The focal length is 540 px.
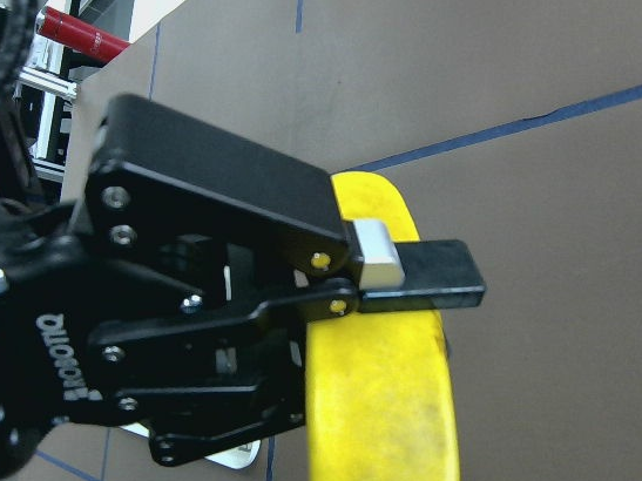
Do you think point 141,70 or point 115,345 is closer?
point 115,345

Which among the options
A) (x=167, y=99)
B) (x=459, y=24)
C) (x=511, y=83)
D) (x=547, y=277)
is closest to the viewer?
(x=547, y=277)

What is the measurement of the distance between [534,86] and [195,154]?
14.77 inches

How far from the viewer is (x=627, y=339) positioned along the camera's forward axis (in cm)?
34.8

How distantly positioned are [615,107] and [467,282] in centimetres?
30.8

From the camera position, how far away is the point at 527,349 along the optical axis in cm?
39.4

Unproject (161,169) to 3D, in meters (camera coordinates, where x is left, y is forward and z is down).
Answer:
(0.035, 0.119, -0.016)

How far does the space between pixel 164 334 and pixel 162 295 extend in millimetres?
11

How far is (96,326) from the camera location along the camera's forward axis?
0.14 meters

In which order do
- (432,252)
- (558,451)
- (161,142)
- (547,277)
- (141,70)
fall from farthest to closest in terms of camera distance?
(141,70) → (547,277) → (558,451) → (432,252) → (161,142)

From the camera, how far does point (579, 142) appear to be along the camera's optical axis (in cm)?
39.5

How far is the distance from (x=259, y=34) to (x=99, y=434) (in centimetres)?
65.8

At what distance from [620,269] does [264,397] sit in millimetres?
290

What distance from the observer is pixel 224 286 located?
15.0cm

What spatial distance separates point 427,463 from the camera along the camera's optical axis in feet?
0.40

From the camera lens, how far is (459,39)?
0.49 meters

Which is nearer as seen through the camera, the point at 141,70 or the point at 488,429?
the point at 488,429

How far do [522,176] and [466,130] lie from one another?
0.07 m

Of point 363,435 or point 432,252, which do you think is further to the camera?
point 432,252

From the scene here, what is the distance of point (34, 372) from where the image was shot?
0.481 feet

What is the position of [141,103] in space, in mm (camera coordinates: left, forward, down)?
(43, 131, -33)

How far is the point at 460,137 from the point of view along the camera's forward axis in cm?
47.2

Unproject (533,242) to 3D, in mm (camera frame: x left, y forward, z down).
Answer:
(-159, 406, 1)
